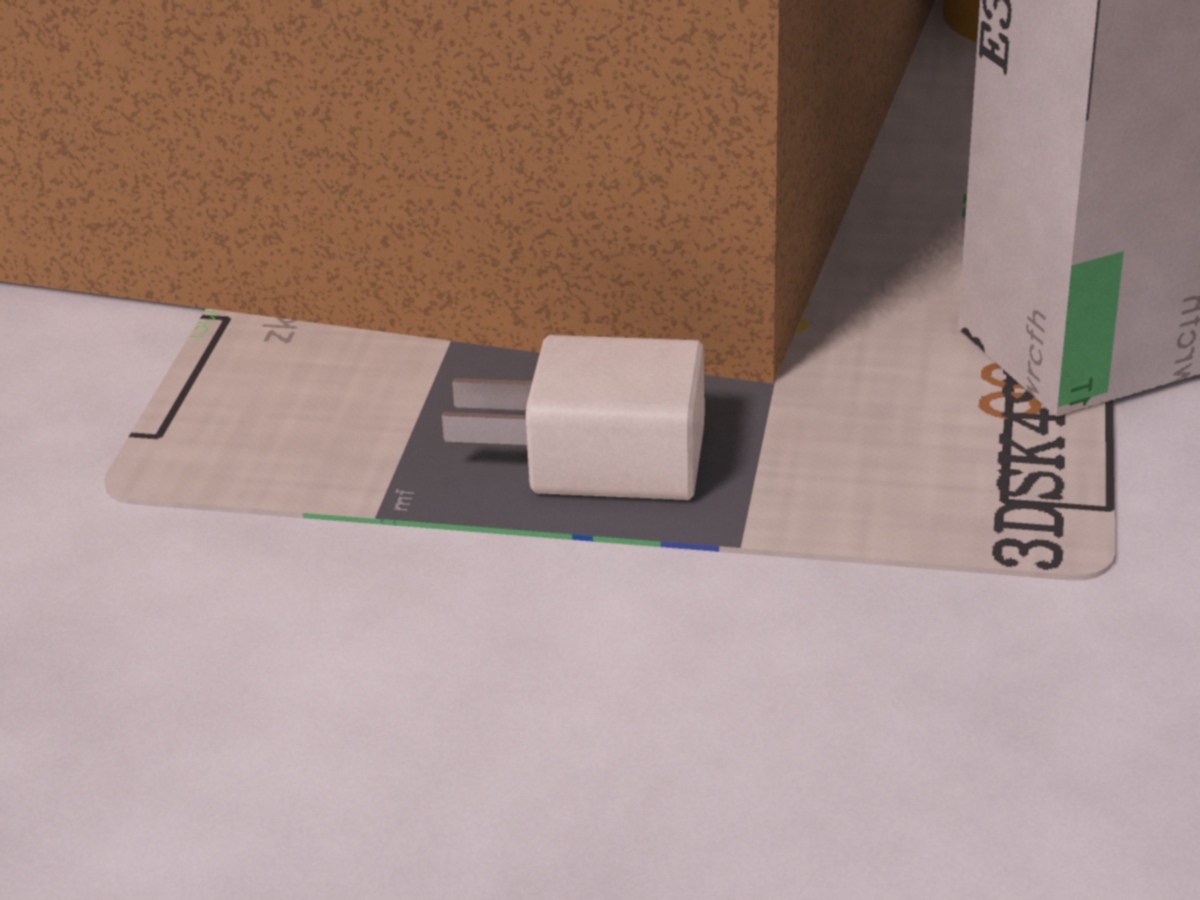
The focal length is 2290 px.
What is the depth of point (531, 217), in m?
0.494
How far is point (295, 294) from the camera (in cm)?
52.4
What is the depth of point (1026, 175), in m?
0.471
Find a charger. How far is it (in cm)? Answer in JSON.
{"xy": [597, 416], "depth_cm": 45.4}
